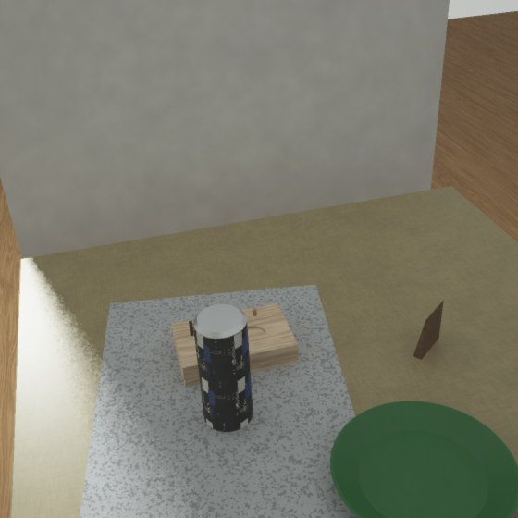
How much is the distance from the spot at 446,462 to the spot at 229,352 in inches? ~9.4 inches
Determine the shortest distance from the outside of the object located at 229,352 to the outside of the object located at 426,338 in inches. ~8.2 inches
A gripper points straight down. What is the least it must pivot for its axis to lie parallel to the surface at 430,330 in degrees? ~0 degrees
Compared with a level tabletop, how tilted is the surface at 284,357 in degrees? ~90 degrees
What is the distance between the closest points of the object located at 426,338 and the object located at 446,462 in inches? ~3.7 inches
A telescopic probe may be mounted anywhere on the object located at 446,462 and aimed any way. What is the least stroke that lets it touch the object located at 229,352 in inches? ~3.8 inches
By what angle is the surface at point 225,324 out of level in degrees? ~0 degrees
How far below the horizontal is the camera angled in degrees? ~32 degrees
